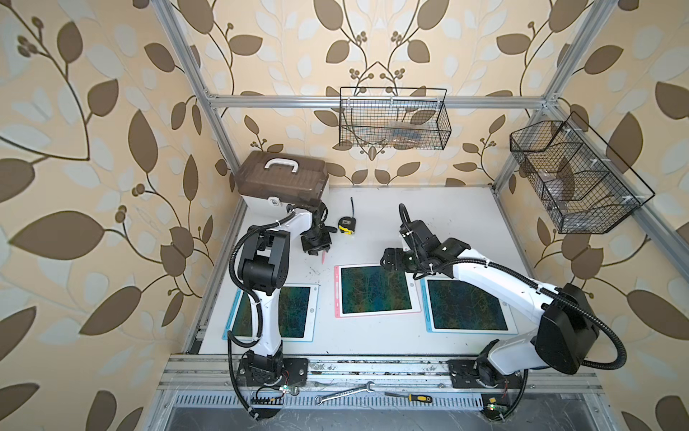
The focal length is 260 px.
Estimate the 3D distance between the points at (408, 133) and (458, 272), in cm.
55.8
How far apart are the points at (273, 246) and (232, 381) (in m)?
0.465
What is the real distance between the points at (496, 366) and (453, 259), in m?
0.299
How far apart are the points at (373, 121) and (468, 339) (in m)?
0.804
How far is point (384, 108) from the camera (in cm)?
93.0
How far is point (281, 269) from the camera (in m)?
0.576
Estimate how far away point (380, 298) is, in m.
0.902
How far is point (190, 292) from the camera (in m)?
0.884
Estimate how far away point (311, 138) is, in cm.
104.9
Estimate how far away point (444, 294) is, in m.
0.904
